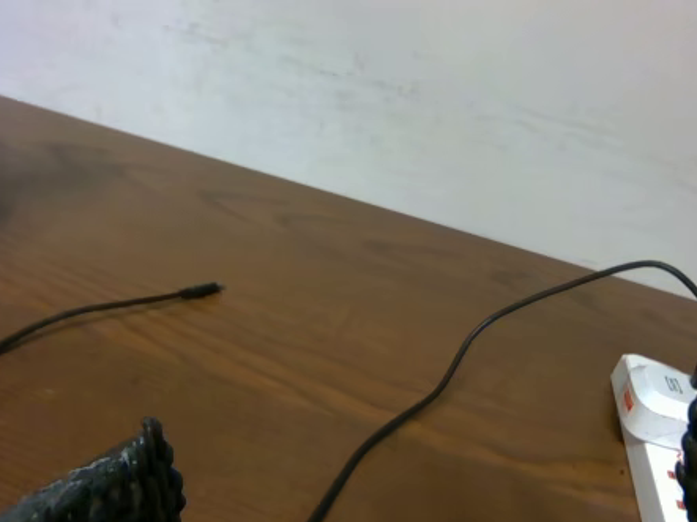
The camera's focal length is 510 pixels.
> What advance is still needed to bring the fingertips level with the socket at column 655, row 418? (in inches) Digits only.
7.3
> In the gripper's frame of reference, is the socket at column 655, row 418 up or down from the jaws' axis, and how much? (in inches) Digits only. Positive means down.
5.6
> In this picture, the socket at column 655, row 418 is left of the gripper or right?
right
